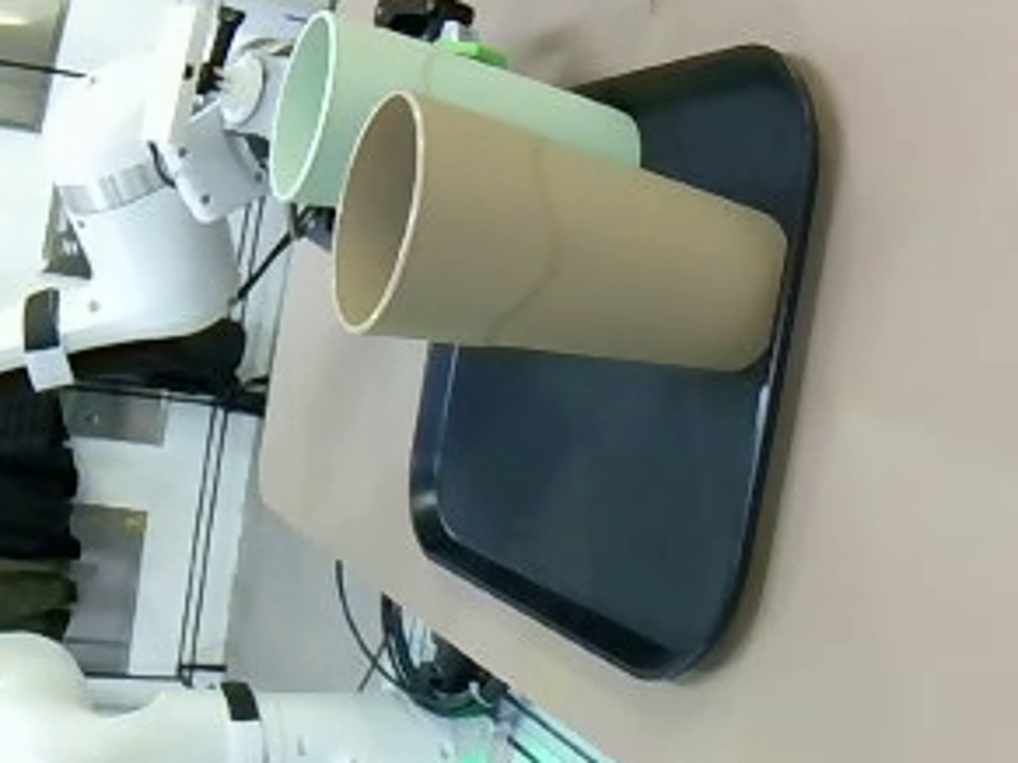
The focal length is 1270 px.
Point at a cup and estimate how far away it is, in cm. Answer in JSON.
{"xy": [488, 232], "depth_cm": 40.2}
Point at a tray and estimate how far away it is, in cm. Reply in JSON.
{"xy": [589, 488], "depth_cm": 59.7}
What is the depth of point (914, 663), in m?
0.402
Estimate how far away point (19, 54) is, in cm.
371.5
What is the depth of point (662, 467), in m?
0.541
